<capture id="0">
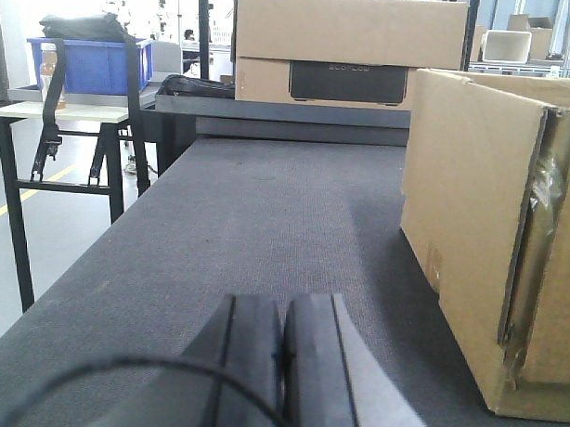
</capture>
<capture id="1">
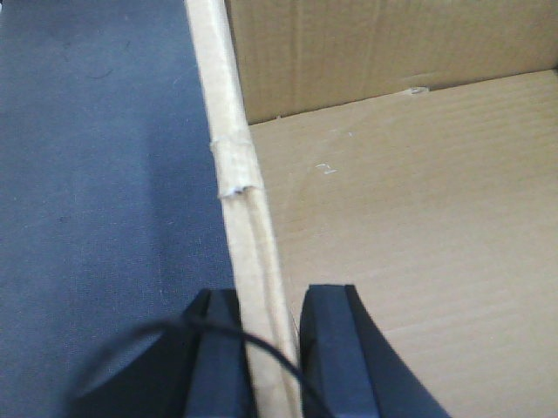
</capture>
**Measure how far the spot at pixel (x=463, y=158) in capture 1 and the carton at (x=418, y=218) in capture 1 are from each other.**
0.062 meters

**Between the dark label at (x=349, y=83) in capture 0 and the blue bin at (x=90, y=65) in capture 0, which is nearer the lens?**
the dark label

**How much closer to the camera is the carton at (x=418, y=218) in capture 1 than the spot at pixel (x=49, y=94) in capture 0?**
1.070 meters

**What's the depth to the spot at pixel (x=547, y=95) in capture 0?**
0.531 meters

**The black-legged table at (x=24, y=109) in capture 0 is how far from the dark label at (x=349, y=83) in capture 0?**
1.072 meters

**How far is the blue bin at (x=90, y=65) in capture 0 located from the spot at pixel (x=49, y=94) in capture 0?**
0.201 meters

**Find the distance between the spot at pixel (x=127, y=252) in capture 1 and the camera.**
0.470 meters

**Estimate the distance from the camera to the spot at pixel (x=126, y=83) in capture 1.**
0.603 meters

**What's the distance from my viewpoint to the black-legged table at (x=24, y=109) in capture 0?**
1.457 meters

